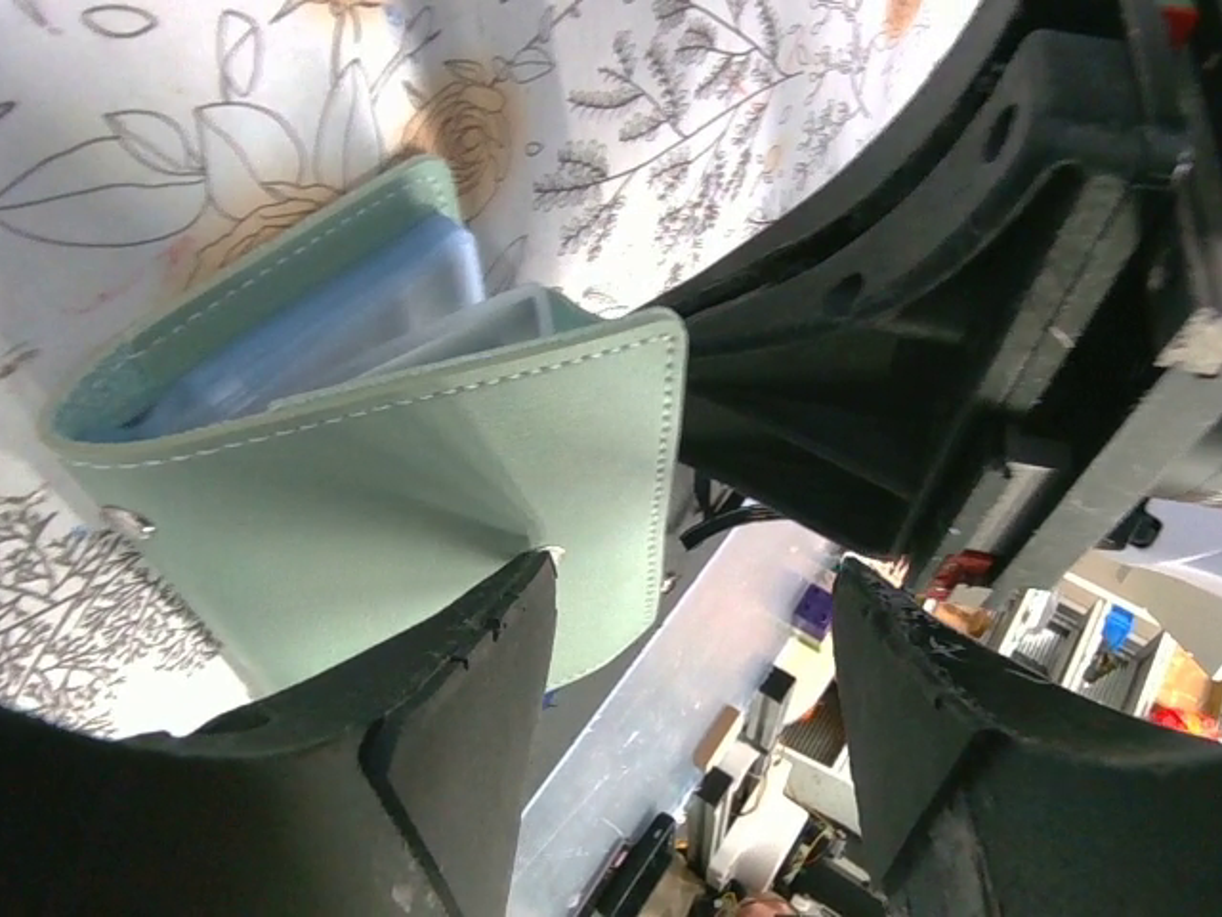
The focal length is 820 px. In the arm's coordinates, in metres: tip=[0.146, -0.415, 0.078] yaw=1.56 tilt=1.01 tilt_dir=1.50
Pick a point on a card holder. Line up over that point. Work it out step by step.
Card holder: at (338, 507)
Going straight down, the gripper lands at: (632, 540)
Offset right in the image ≈ -0.033 m
Offset up in the image ≈ 0.032 m
Image right, in the arm's axes = (cos(yaw), sin(yaw)) = (cos(1.56), sin(1.56)) = (0.011, 1.000)
Image up, in the arm's axes = (-sin(yaw), cos(yaw)) = (-1.000, 0.011)
Move = offset right * image right + offset up * image up = -0.033 * (0.011, 1.000) + 0.032 * (-1.000, 0.011) = (-0.032, -0.033) m
New position = tip + move = (0.146, -0.415) + (-0.032, -0.033) = (0.114, -0.448) m
Distance to move = sqrt((-0.032)^2 + (-0.033)^2) = 0.046 m
Lined up before the move (within 0.02 m)? 0.046 >= 0.02, so no
